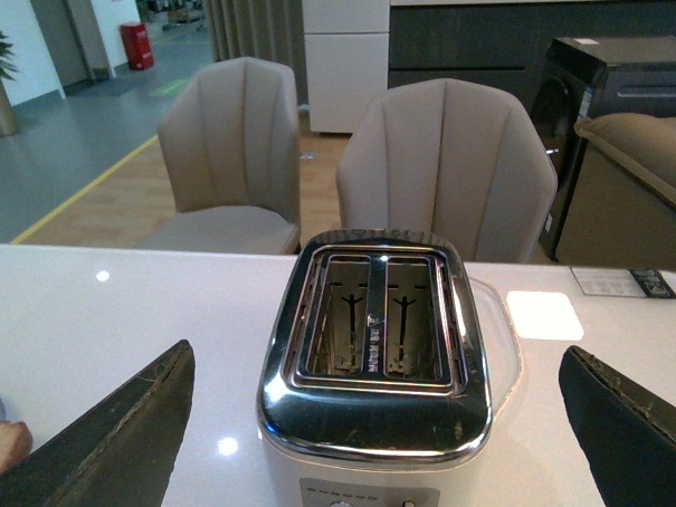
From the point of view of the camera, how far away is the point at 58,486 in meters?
0.060

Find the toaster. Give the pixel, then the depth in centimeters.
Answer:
(375,379), 28.5 centimeters

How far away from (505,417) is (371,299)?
9.48 inches

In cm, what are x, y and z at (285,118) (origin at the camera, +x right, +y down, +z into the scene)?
(-15.5, -39.7, 131.7)

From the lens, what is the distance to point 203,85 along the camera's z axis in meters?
1.393

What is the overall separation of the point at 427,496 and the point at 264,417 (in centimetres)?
10.6

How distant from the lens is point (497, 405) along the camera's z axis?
48.4 cm

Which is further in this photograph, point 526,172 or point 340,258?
point 526,172

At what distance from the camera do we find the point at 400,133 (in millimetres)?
1053

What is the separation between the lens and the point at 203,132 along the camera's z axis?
4.725 ft

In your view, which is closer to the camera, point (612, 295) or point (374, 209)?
point (612, 295)

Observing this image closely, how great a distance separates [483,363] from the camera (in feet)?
0.979

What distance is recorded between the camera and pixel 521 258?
1.054 m

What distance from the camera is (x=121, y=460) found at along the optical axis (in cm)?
7.1

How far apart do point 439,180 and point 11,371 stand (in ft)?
3.019

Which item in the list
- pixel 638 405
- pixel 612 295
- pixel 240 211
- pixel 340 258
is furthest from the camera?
pixel 240 211

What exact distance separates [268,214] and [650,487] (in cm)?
144.0

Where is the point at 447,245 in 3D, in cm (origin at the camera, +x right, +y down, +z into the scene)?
(10.3, -0.8, 41.8)
